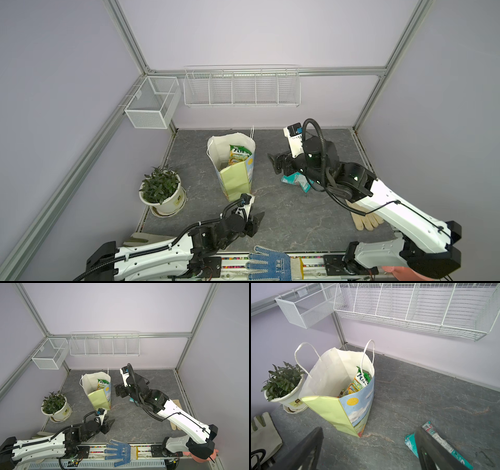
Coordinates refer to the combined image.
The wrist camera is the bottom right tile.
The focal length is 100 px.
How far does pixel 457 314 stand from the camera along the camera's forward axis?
415 millimetres

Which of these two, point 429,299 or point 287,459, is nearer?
point 287,459

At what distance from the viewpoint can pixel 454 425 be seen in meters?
0.441

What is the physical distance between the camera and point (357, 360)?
0.375 m

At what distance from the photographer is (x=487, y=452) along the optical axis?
0.388 m

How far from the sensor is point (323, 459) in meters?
0.397

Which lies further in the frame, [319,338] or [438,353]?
[319,338]

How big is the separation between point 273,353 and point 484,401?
1.012m

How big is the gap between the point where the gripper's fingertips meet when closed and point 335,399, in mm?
170

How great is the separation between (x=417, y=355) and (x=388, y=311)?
284mm

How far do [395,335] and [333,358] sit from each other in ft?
1.290

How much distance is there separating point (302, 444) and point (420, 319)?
56.5cm

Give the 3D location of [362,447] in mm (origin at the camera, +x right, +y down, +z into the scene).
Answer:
(-52, 258, 415)

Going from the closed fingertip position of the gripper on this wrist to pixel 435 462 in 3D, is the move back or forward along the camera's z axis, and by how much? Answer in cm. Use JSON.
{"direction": "back", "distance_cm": 2.5}

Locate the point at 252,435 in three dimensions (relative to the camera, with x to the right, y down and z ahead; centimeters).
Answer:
(-56.9, 25.6, 45.4)

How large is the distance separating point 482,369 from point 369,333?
0.610 m

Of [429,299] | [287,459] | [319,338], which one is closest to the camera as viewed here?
[287,459]

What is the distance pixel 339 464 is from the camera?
1.270 ft

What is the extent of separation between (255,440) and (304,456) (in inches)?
25.34

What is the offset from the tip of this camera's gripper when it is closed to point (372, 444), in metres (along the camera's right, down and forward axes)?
(-0.005, 0.202, 0.322)

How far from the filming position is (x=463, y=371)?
56.1cm

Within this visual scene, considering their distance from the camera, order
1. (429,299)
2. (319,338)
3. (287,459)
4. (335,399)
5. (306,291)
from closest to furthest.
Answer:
1. (287,459)
2. (335,399)
3. (429,299)
4. (306,291)
5. (319,338)

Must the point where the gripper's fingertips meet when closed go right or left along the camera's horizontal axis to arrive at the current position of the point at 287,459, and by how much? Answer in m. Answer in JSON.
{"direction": "left", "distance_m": 0.046}

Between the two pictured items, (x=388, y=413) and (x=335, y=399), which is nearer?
(x=335, y=399)

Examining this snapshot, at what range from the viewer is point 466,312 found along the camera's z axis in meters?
0.399

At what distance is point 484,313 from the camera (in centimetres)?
35.8

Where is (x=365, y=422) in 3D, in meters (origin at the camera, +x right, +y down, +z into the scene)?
(-0.042, 0.171, 0.419)
